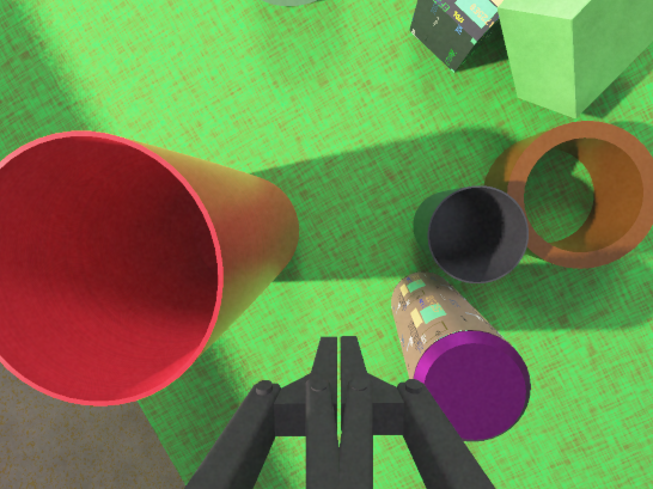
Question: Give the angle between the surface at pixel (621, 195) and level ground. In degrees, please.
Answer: ~90°.

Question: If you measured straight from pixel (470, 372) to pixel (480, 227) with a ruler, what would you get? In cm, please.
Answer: ~15 cm.

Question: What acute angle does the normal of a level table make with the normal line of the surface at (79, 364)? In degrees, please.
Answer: ~90°.

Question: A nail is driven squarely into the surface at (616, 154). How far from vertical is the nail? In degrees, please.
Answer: ~89°.

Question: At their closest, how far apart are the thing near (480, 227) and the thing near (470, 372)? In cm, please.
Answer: ~1 cm.

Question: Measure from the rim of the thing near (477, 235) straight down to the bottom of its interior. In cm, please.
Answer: ~7 cm.

